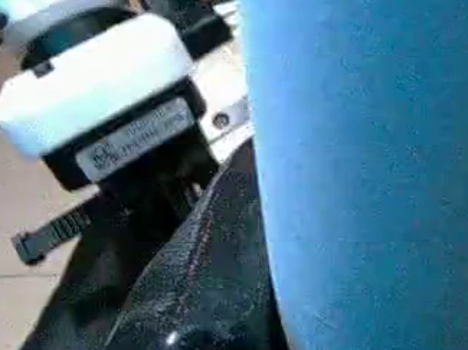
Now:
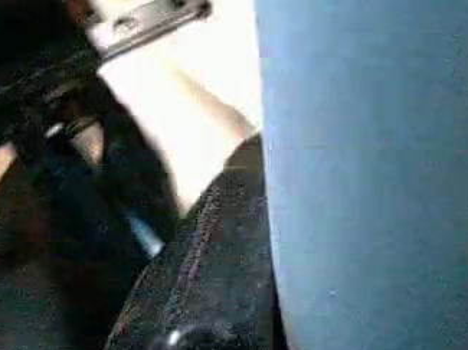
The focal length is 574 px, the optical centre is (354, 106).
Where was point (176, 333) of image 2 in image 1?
on the gripper
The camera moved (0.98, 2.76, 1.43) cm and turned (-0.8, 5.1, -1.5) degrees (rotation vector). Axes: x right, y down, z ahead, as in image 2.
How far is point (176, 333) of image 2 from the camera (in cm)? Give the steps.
Same point in image 1: it moves with the camera, so can't triangulate
Depth by eye ≈ 6.3 cm
